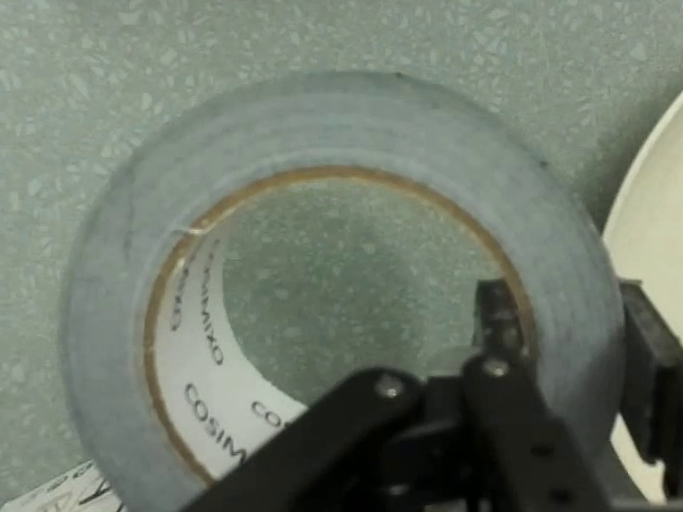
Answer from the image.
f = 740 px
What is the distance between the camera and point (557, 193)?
0.146 m
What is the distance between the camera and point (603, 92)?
0.268 m
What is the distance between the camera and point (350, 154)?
0.145 m
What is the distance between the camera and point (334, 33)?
0.269 m
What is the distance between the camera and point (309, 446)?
0.107 m
